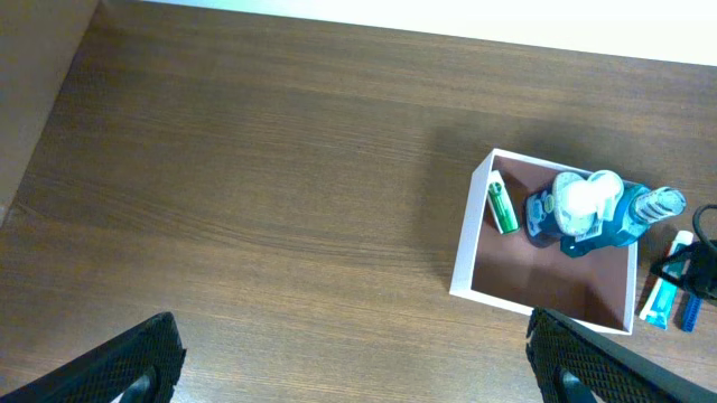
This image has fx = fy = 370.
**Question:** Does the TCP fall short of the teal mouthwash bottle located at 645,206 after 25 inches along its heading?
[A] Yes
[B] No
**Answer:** [B] No

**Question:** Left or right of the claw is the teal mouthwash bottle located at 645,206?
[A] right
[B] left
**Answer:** [A] right

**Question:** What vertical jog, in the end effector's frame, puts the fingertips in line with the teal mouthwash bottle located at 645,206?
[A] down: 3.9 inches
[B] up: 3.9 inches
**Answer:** [A] down: 3.9 inches

